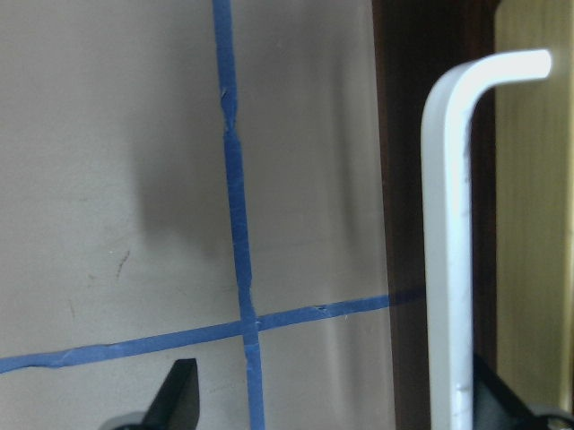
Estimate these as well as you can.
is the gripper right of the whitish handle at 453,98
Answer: Nope.
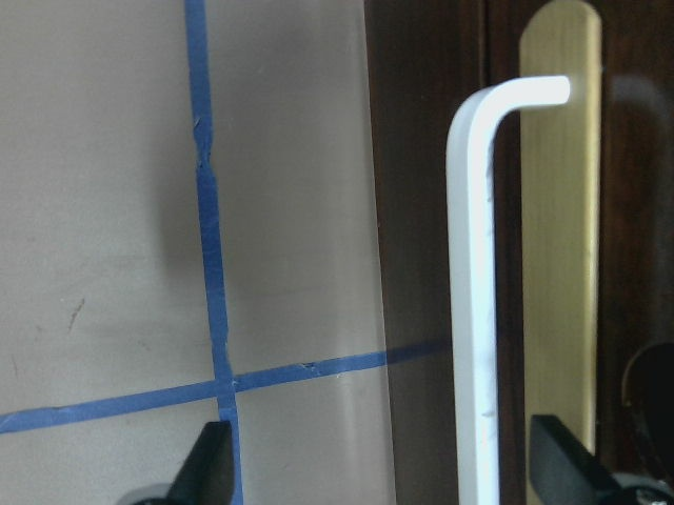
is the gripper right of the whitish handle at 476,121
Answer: Nope.
